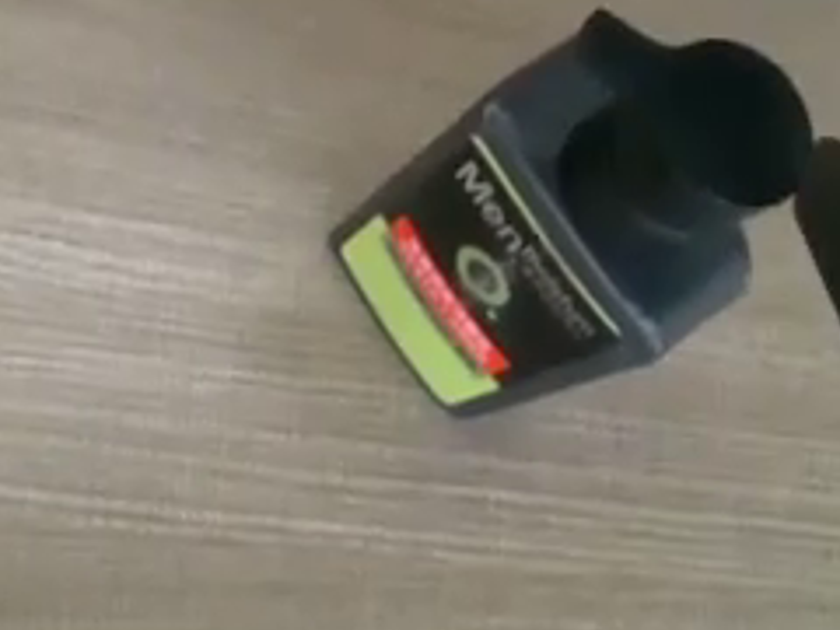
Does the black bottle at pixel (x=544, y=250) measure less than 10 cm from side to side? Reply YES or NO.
YES

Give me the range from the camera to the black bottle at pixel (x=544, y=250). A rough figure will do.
9 in from the camera.

